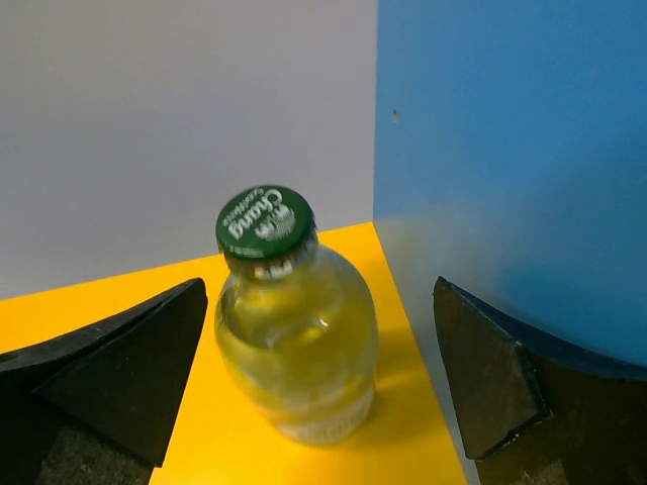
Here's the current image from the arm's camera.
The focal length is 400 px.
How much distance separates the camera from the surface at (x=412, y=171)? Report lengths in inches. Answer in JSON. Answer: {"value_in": 7.6}
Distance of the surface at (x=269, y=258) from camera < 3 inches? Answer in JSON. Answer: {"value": false}
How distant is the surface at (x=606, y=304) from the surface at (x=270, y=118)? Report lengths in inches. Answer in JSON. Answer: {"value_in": 7.6}
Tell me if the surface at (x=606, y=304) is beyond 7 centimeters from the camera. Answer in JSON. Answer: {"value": true}
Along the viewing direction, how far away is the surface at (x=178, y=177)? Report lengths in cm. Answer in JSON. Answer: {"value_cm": 24.7}
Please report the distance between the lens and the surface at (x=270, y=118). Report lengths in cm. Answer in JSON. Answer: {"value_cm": 22.9}
